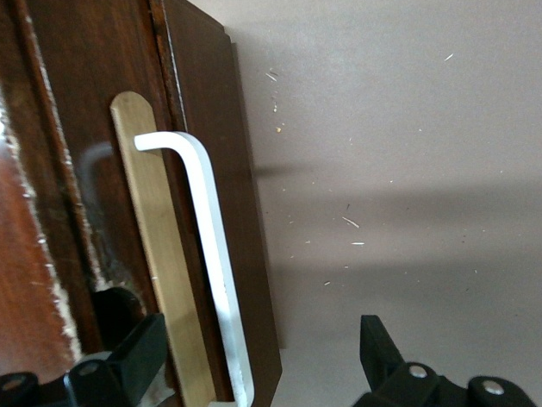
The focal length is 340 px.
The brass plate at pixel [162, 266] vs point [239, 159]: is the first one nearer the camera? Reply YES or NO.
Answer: YES
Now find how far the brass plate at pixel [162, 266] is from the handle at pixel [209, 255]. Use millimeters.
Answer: 25
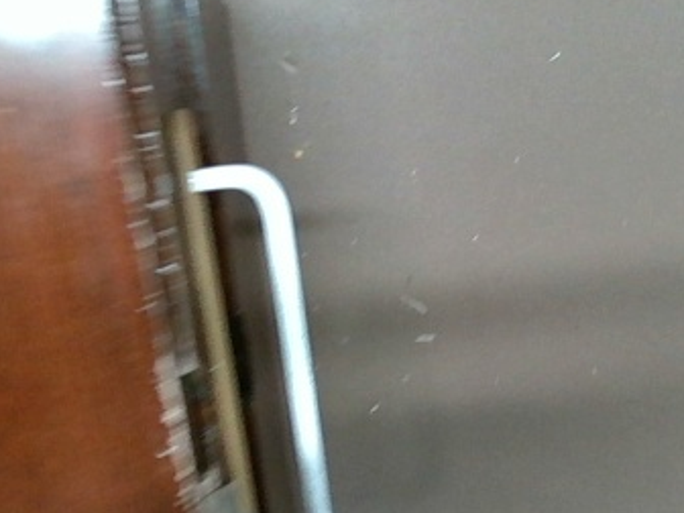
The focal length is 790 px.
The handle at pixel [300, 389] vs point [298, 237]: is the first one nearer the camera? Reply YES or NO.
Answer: YES
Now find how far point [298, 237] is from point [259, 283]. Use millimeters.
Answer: 33
